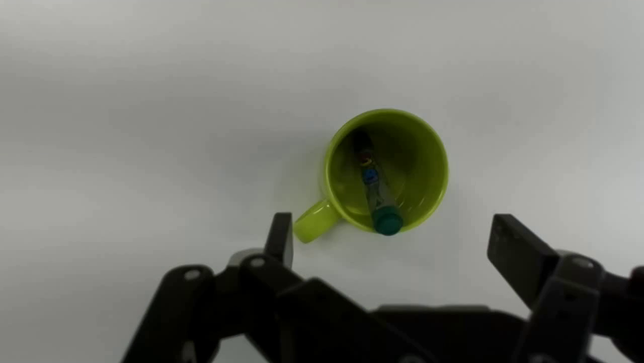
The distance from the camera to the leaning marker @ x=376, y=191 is 26.9 cm.
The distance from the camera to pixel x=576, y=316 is 8.5 cm.
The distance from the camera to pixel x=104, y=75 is 32.3 cm.
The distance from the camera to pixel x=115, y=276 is 32.5 cm.
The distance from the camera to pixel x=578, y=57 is 35.2 cm.
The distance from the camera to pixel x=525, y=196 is 34.9 cm.
